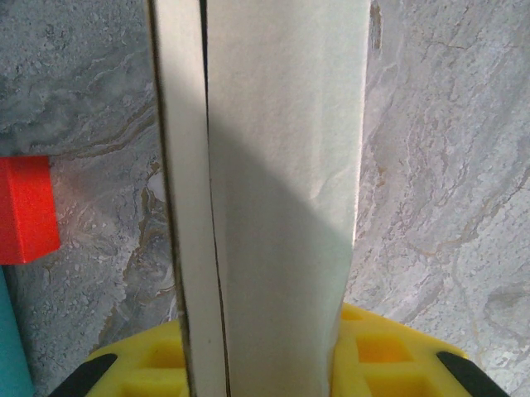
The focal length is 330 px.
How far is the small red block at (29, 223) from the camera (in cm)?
19.0
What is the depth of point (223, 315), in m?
0.063
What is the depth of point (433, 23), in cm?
16.9
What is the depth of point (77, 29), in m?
0.185
